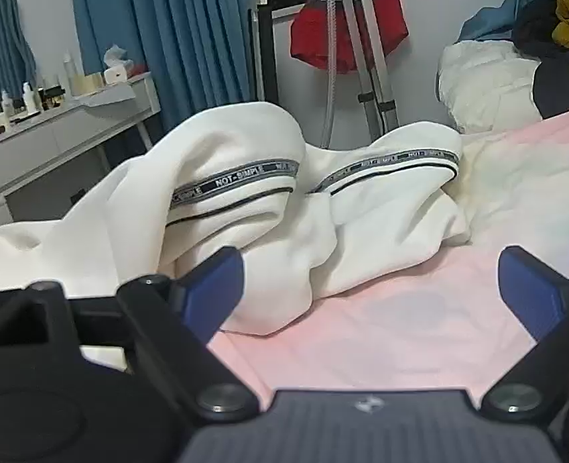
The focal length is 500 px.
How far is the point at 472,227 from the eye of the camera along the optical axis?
476mm

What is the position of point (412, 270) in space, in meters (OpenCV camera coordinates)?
(0.115, 0.037, 0.445)

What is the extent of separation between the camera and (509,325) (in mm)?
347

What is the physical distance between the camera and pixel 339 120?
176.0 cm

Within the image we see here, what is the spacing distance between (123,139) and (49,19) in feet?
2.23

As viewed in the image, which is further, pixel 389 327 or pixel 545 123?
pixel 545 123

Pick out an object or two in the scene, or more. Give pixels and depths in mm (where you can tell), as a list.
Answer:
- black printed band (242, 178)
- white desk (2, 156): 1361 mm

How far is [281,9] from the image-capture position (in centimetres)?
182.0

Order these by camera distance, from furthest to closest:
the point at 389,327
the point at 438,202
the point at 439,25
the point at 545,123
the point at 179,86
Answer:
1. the point at 179,86
2. the point at 439,25
3. the point at 545,123
4. the point at 438,202
5. the point at 389,327

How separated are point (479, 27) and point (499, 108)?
0.45m

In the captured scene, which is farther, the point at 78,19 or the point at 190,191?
the point at 78,19

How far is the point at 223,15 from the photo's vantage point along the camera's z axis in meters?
1.79

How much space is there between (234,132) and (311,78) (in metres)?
1.48

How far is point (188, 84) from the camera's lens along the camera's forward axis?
6.710 ft

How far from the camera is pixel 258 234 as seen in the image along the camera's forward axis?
0.41 meters

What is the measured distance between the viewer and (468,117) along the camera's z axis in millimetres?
1085

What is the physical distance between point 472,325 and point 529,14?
1.17 metres

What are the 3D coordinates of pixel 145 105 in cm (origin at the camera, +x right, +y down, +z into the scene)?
(-58.7, -49.9, 196.8)
